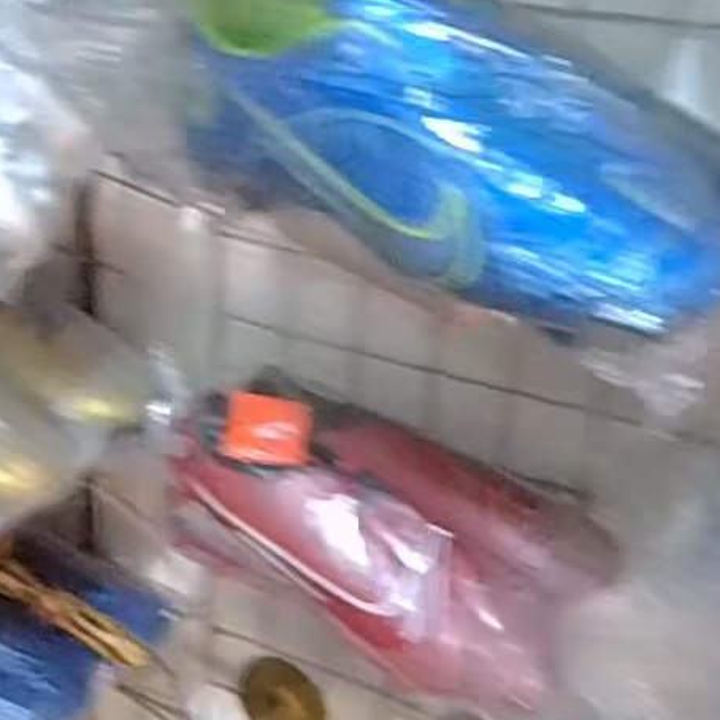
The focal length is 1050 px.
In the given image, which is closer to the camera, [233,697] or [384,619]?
[384,619]

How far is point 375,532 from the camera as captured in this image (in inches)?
20.29

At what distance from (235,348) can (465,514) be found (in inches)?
8.24

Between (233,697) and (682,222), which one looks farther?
(233,697)

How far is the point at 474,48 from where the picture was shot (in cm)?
41.3

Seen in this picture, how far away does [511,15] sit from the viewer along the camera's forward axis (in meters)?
0.50

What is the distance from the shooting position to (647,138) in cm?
41.3

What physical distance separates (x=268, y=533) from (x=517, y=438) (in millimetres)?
171

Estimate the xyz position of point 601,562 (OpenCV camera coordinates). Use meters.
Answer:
(0.134, 0.112, 0.580)

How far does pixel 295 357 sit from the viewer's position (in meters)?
0.67

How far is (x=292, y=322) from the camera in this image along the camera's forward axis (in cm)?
66.2

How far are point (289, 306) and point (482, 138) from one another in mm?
273

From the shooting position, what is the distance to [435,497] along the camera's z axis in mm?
549

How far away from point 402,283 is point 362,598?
6.61 inches

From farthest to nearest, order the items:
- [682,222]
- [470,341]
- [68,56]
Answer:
[470,341] > [68,56] > [682,222]

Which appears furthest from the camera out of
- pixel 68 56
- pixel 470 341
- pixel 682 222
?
pixel 470 341

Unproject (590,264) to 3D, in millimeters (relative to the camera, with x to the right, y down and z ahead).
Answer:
(86, -35, 394)

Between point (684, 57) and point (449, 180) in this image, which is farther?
point (684, 57)

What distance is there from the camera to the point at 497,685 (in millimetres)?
482

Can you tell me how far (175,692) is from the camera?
0.81 meters

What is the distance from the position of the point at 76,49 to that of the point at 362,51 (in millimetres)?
152

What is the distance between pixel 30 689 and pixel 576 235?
448 millimetres

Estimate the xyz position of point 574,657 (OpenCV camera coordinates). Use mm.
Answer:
(101, 141, 494)
